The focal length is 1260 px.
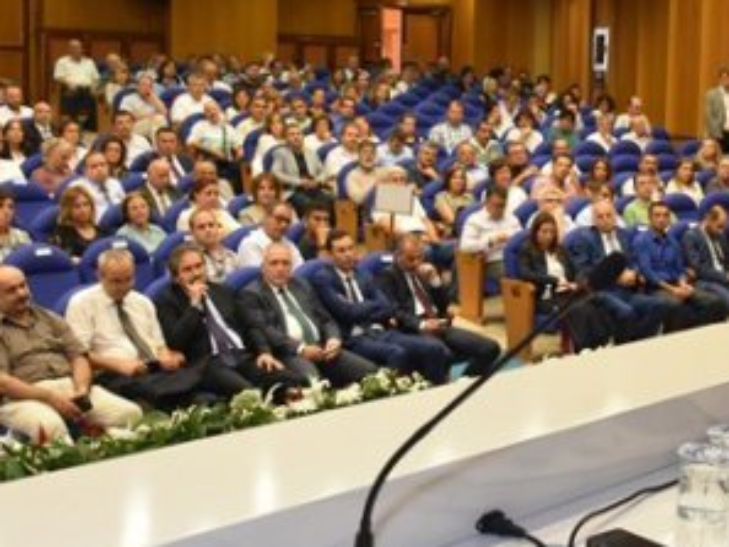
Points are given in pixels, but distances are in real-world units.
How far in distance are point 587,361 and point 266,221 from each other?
469 cm

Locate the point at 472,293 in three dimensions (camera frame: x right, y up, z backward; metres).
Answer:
(0.73, -0.13, -8.55)

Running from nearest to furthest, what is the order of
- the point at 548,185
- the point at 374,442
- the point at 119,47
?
1. the point at 374,442
2. the point at 548,185
3. the point at 119,47

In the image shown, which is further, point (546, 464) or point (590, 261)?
point (590, 261)

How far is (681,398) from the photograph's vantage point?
8.02ft

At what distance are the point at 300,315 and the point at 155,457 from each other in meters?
4.44

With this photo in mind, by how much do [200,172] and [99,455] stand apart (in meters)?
5.19

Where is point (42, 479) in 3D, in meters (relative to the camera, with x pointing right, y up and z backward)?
(-0.47, -0.30, -1.99)

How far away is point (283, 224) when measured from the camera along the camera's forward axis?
7.31 metres

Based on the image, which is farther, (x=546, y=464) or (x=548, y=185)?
(x=548, y=185)

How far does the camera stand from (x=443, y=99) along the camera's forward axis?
1539 cm

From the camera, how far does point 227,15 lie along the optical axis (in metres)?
18.7

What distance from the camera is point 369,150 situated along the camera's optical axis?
1054cm

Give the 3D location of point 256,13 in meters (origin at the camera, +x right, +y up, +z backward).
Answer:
(-1.55, 3.82, -18.89)

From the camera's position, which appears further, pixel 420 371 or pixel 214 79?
pixel 214 79

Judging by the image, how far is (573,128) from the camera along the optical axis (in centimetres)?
1383

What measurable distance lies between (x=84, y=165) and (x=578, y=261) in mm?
3515

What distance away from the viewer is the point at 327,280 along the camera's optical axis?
6837mm

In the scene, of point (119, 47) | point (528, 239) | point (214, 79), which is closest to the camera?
point (528, 239)

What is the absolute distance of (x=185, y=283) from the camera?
6212 mm

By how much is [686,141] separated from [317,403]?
11752 mm

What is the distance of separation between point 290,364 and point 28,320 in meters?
1.25

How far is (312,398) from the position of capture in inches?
157
